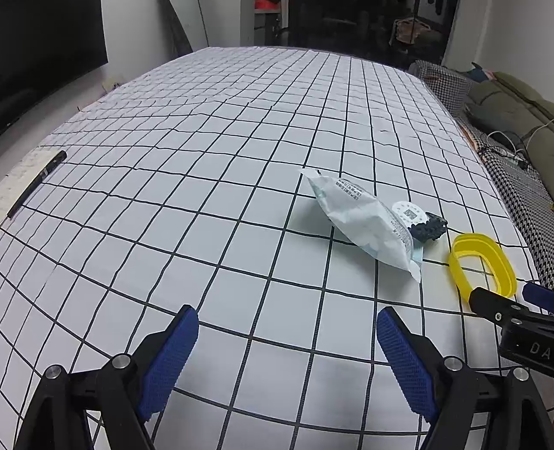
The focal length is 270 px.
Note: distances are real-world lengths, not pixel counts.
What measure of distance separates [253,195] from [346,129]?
194 millimetres

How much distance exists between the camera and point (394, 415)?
117mm

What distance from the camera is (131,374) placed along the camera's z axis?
6.4cm

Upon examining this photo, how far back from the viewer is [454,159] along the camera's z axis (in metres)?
0.326

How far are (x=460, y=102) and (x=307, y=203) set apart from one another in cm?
152.1

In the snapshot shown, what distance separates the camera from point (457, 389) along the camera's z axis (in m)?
0.052

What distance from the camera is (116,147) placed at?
0.315 metres

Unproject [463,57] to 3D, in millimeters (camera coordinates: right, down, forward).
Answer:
(2449, -2305, 2331)

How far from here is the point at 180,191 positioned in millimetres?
248

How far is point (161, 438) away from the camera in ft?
0.343

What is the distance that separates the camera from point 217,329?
0.157 m

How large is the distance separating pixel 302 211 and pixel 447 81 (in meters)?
1.450

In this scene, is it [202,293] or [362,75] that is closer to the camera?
[202,293]

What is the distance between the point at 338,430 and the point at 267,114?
38.8cm

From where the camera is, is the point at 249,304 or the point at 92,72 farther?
the point at 92,72

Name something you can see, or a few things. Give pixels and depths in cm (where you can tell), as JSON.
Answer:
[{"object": "small round white label", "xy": [409, 212], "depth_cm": 22.2}, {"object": "black pen", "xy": [35, 182]}, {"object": "yellow collapsible bowl", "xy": [481, 264], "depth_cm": 19.6}, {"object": "checked tablecloth", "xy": [202, 165], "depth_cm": 27.7}]

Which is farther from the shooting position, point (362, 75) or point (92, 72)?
point (92, 72)

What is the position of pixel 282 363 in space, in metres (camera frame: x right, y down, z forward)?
(0.003, 0.083, 0.143)
